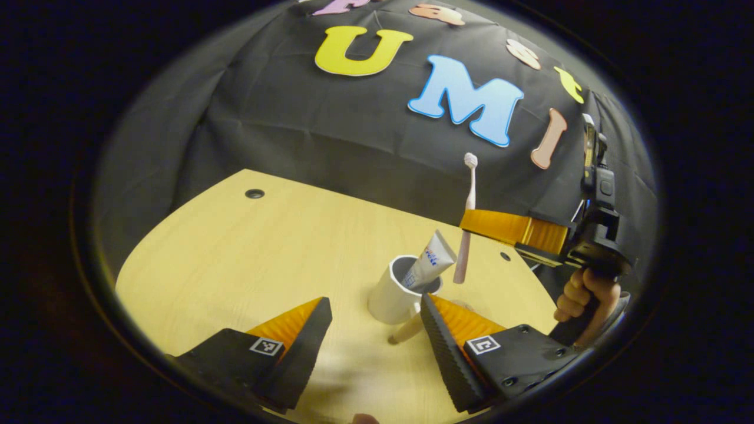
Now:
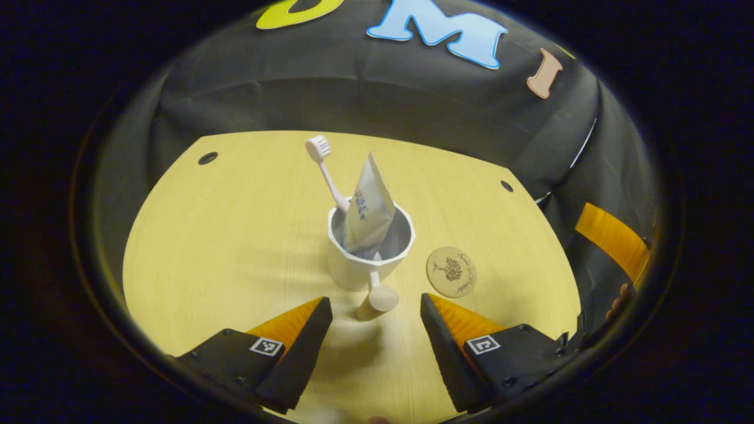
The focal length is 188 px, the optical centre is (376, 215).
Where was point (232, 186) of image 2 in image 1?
[282, 227]
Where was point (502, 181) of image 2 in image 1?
[501, 252]
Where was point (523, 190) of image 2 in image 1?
[520, 259]
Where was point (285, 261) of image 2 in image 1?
[332, 298]
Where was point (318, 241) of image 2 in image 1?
[359, 287]
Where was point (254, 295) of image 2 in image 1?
hidden
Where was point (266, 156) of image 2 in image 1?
[312, 209]
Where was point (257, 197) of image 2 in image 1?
[307, 243]
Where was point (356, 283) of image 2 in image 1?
[394, 317]
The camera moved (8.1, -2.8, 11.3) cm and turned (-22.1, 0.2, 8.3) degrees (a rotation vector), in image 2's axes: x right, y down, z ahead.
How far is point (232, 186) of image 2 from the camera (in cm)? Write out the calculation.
Same point in image 1: (282, 227)
Lens distortion: too large to triangulate
Depth by eye ~ 36.4 cm
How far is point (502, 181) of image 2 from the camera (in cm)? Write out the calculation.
Same point in image 1: (501, 252)
Lens distortion: too large to triangulate
Depth by eye ~ 65.3 cm
